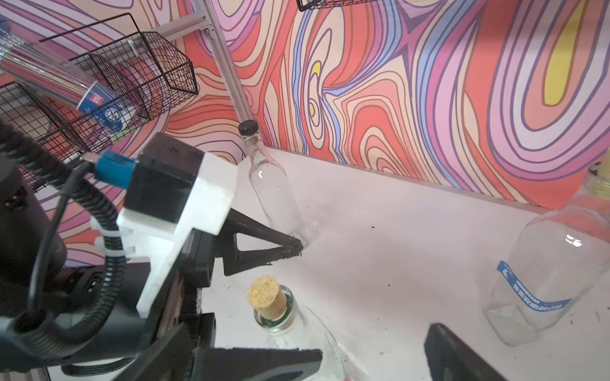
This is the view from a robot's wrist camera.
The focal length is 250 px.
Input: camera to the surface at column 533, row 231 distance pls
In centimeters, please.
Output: 25.0 centimeters.
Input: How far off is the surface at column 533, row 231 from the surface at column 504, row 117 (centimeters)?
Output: 28.5 centimeters or so.
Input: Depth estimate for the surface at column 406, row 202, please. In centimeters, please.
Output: I'd say 56.0 centimeters.
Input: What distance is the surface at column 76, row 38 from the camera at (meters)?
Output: The depth is 0.505 meters.
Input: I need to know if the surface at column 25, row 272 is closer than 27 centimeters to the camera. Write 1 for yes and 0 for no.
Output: 1
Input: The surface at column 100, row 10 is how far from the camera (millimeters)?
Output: About 526 millimeters from the camera.
